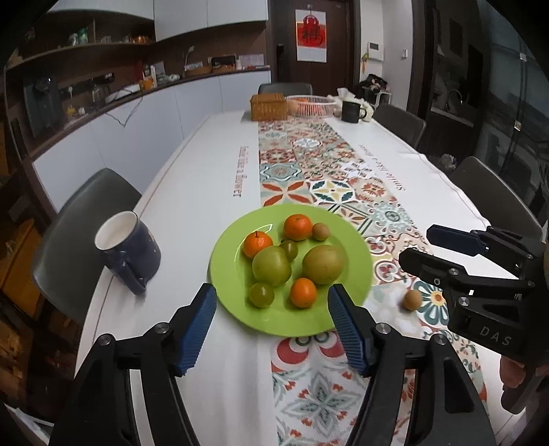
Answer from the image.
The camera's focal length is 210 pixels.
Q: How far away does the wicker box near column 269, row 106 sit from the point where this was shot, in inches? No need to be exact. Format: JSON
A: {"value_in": 31}
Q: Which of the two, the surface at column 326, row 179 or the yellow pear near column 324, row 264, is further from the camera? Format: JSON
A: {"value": "surface at column 326, row 179"}
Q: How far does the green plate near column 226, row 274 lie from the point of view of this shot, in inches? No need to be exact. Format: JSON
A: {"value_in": 10}
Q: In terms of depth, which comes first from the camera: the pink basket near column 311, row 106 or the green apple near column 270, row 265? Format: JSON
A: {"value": "green apple"}
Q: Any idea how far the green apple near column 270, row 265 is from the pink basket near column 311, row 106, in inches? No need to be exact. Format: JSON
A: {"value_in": 33}
